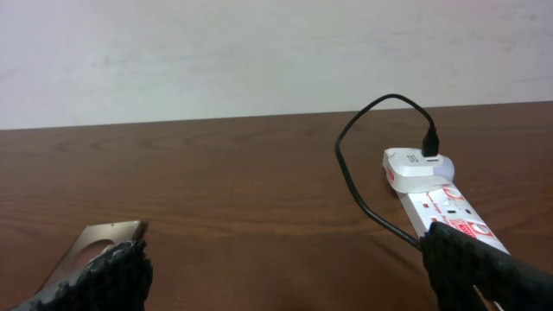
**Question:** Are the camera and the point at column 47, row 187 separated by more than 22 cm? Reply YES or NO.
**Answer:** YES

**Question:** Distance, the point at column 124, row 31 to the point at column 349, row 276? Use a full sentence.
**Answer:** From the point at column 124, row 31 to the point at column 349, row 276 it is 59.1 cm.

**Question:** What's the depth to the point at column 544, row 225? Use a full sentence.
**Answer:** The camera is separated from the point at column 544, row 225 by 30.1 cm.

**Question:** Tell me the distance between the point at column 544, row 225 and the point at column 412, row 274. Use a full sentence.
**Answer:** The direct distance between the point at column 544, row 225 and the point at column 412, row 274 works out to 17.0 cm.

